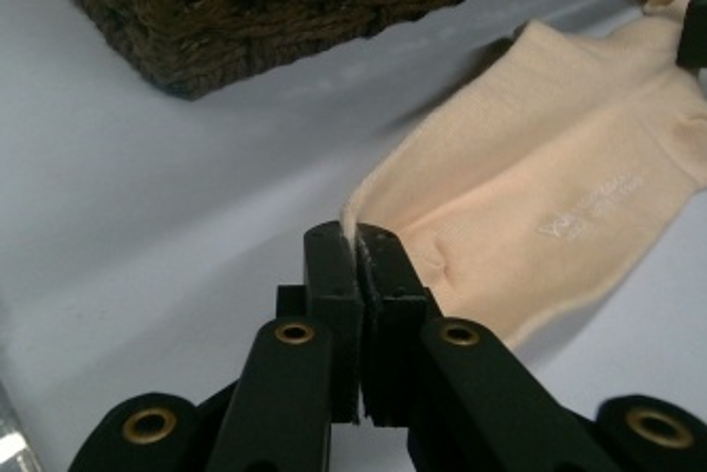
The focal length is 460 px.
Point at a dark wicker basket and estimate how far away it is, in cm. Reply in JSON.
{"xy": [196, 43], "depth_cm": 12.4}
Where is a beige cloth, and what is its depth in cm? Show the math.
Position in the image: (540, 179)
Edge pixels: (478, 79), (645, 249)
Size in pixels = √((645 − 478)² + (249 − 79)²) = 238 px
Physical size ≈ 7.2 cm
Depth = focal length × physical size / size in pixels = 460 × 7.2 / 238 = 13.9 cm
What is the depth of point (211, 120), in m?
0.135
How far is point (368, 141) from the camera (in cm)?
14.4
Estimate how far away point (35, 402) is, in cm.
8.8
